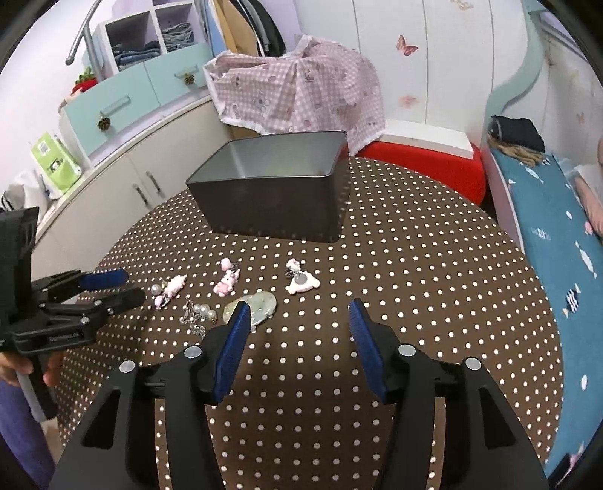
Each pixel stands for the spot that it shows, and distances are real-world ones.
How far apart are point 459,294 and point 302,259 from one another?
13.5cm

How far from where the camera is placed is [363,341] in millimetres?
90

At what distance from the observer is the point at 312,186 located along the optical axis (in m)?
0.165

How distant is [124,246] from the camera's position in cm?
27.8

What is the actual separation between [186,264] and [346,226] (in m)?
0.166

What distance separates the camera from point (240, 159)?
0.886 ft

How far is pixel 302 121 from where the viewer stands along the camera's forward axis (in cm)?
69.6

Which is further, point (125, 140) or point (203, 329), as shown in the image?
point (125, 140)

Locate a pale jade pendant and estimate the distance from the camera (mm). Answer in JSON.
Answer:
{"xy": [256, 305], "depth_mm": 169}

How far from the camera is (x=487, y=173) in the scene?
857mm

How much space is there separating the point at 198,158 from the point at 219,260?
857 mm

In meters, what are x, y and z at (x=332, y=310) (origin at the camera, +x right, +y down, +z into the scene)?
(0.026, 0.043, 0.164)

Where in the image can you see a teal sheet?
(558, 241)

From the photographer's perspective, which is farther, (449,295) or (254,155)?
(254,155)

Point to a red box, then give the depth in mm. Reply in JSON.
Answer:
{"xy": [426, 161], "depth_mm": 994}

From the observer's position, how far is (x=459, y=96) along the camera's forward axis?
86.3 centimetres

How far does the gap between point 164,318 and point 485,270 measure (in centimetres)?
29.1

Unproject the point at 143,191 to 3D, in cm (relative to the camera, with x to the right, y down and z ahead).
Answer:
(-56.7, -22.1, 70.7)

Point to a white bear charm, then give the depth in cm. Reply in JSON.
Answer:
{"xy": [301, 283], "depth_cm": 17.7}

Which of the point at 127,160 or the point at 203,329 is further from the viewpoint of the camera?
the point at 127,160

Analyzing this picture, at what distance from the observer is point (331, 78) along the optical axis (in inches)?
28.70
